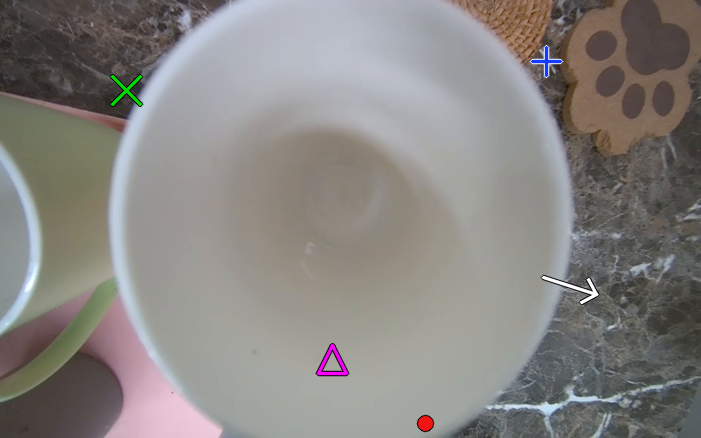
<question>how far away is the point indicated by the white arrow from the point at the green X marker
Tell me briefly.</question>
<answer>The distance is about 16.1 in.</answer>
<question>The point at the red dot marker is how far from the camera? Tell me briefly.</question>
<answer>I'd say 2.1 in.</answer>
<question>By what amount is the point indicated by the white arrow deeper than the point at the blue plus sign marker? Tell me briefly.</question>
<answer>My estimate is 1.3 in.</answer>
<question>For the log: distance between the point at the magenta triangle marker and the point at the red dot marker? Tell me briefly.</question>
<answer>Estimated: 1.1 in.</answer>
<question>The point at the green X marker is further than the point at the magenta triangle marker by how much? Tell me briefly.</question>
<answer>Close to 3.8 in.</answer>
